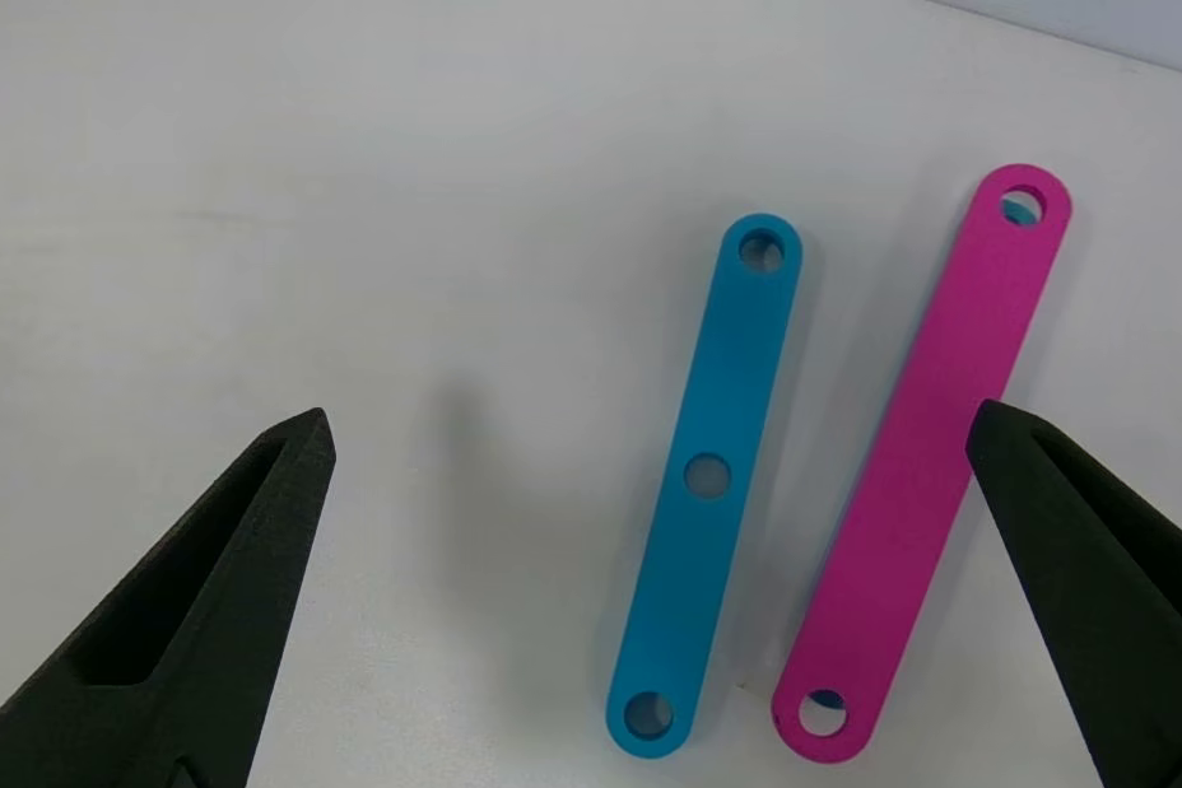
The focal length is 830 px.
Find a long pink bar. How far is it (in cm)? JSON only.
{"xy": [991, 284], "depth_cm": 17.0}
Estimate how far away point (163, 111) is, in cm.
20.0
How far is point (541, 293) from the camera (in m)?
0.188
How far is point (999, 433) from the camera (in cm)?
11.6
